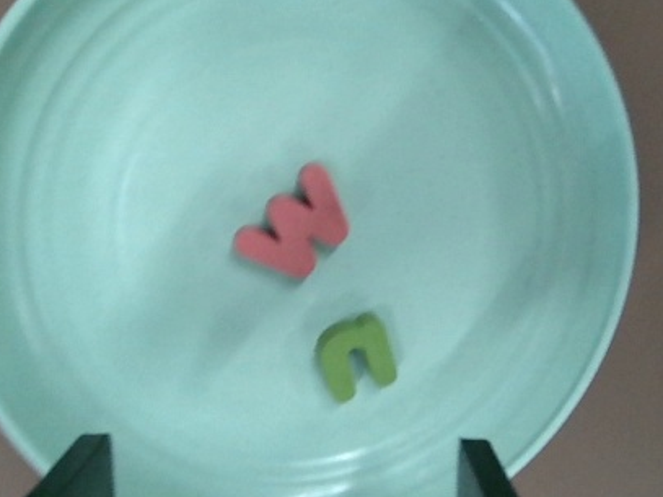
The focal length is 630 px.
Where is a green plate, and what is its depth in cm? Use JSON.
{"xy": [2, 77], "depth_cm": 15.7}
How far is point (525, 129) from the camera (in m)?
0.199
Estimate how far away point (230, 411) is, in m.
0.200
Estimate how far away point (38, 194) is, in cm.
17.4
